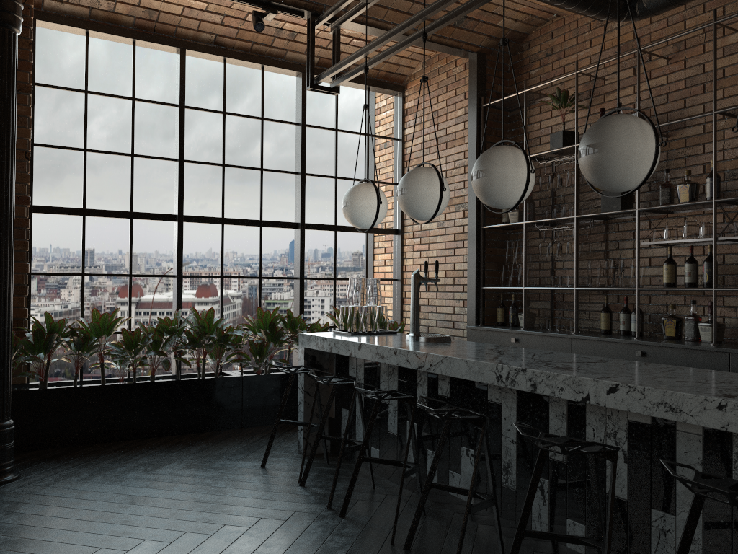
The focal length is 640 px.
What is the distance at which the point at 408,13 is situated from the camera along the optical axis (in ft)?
18.0

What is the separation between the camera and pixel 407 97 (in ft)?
23.3

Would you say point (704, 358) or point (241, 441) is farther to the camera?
point (241, 441)

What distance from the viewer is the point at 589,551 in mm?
2735

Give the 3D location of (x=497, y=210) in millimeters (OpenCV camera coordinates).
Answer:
(1252, -642, 6222)

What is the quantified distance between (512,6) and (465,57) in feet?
2.47

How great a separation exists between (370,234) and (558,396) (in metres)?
4.52

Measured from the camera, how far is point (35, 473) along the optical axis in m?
4.21

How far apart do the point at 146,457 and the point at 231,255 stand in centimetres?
218

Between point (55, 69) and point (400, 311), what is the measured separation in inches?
159

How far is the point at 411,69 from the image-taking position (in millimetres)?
6953

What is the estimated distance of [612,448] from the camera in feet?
7.24

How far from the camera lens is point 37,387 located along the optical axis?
508 centimetres

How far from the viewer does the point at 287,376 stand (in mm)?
5837

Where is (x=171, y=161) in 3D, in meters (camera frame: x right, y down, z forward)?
(-1.82, -1.07, 5.89)

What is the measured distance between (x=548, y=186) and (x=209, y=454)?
3.49m

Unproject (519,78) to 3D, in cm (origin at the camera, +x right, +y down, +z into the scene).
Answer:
(145, -191, 616)

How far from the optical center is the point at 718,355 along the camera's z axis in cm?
395

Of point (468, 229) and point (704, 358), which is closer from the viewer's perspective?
point (704, 358)

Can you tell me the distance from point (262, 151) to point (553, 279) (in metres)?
3.06

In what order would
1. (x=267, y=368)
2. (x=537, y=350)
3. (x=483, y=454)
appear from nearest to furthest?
(x=483, y=454) → (x=537, y=350) → (x=267, y=368)

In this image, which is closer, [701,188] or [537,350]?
[537,350]

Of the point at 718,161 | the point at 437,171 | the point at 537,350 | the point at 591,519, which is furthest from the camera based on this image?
the point at 718,161
